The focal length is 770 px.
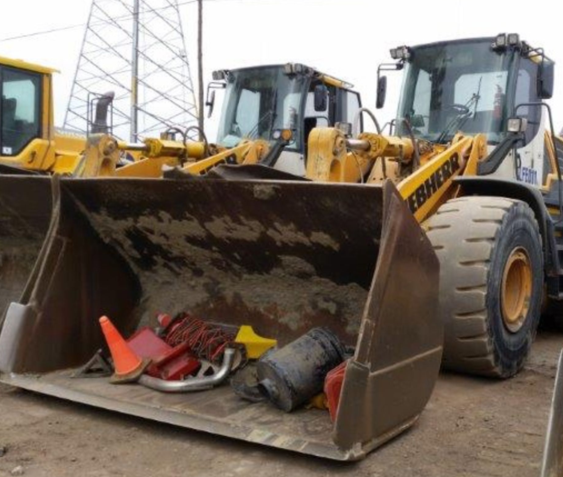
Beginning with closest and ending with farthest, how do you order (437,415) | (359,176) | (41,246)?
(437,415) → (41,246) → (359,176)

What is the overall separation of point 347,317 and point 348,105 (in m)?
5.76

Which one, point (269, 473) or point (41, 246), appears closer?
point (269, 473)

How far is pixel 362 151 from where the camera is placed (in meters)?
5.63

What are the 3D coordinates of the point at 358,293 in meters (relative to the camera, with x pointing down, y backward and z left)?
(0.32, -4.42, -0.45)

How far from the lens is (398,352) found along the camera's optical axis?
356cm

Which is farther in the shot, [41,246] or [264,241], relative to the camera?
[41,246]

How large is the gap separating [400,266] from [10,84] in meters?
6.13

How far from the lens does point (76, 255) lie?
473cm

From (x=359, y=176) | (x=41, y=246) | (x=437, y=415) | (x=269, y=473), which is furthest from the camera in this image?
(x=359, y=176)

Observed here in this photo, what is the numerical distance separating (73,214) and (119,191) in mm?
405

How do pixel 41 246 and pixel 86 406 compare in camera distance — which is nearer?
pixel 86 406

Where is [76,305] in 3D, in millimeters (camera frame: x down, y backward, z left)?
(411, -4720, 1260)

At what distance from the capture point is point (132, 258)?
5067mm

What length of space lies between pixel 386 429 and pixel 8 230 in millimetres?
3207

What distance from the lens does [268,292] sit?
4.71 m

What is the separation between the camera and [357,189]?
12.0 feet

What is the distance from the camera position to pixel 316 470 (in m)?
3.31

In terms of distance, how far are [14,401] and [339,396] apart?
6.37 feet

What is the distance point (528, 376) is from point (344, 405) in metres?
2.31

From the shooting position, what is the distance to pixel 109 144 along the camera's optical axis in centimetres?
649

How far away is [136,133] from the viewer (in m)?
21.8

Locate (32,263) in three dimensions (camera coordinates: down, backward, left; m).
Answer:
(0.18, -5.51, 1.78)
